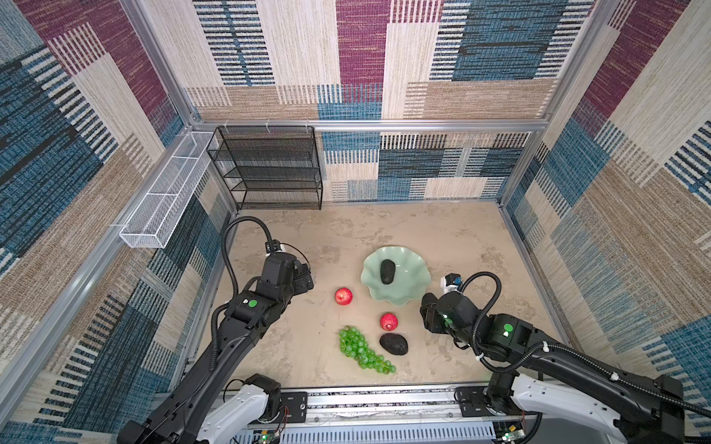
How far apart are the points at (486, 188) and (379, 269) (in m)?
0.629
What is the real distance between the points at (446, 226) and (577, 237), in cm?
43.4
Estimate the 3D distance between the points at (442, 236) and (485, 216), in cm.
23.1
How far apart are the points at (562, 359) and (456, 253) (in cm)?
60.8
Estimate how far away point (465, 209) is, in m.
1.224
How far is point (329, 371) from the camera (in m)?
0.809
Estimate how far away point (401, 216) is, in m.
1.189
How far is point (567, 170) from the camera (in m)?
0.887
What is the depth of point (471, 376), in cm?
80.1
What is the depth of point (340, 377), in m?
0.796
